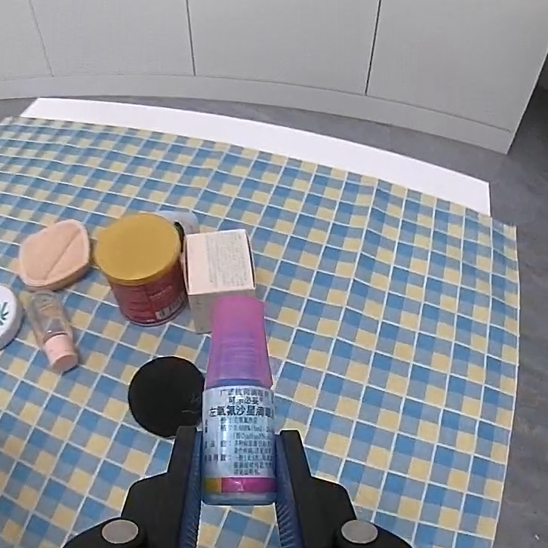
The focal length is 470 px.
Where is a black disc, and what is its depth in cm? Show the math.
Location: (164, 390)
Endpoints: (161, 436), (168, 356)
Span in the image = sqrt((168 - 161)^2 + (436 - 356)^2) = 80 px
Physical span ≈ 5.4 cm
Depth = focal length * physical span / span in the image = 470 * 5.4 / 80 = 31.7 cm
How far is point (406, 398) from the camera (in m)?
0.30
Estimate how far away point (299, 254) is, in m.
0.36
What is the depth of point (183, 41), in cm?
106.7
